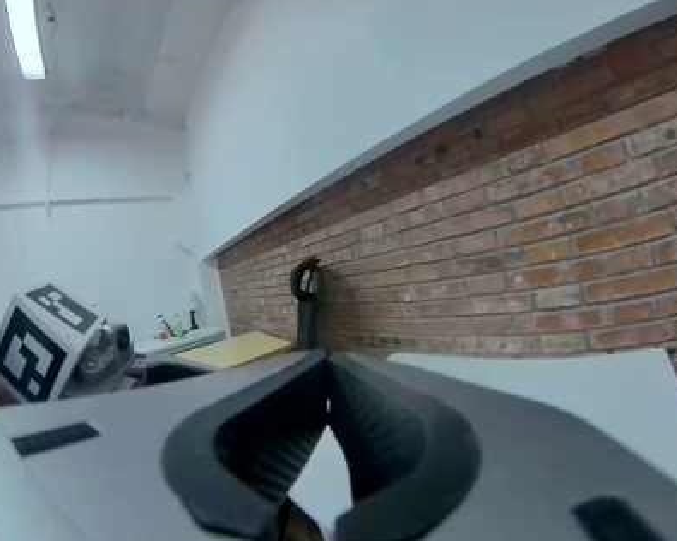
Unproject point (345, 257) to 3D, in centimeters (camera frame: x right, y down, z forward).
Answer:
(2.7, -5.0, 103.1)

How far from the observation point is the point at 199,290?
2.226 m

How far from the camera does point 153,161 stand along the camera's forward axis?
2057mm

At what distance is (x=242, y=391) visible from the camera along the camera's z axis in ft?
0.260

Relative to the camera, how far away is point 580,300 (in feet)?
1.557

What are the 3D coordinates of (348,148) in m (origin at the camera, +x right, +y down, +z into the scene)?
(0.031, -0.375, 0.735)

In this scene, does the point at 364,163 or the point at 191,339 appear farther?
the point at 191,339

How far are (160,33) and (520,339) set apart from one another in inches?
106.07

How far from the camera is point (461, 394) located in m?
0.073

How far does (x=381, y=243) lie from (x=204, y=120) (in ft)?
6.138

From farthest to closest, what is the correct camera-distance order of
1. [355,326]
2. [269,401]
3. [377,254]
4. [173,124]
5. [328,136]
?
[173,124] → [355,326] → [377,254] → [328,136] → [269,401]

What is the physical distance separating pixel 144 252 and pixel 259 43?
189.8 cm

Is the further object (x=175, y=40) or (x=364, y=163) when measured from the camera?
(x=175, y=40)

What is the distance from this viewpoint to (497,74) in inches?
15.33

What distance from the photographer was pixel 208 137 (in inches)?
67.12

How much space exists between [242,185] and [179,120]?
1.834m

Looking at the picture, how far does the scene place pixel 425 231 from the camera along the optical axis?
0.753 m

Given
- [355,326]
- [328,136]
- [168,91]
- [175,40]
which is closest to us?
[328,136]

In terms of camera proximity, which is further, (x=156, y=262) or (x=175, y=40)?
(x=156, y=262)

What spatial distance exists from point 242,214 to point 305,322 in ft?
2.657

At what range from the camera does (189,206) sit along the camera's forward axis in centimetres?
225.9

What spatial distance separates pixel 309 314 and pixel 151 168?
2320 millimetres

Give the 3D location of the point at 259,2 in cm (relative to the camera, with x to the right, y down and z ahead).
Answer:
(-46.3, -148.3, 96.4)
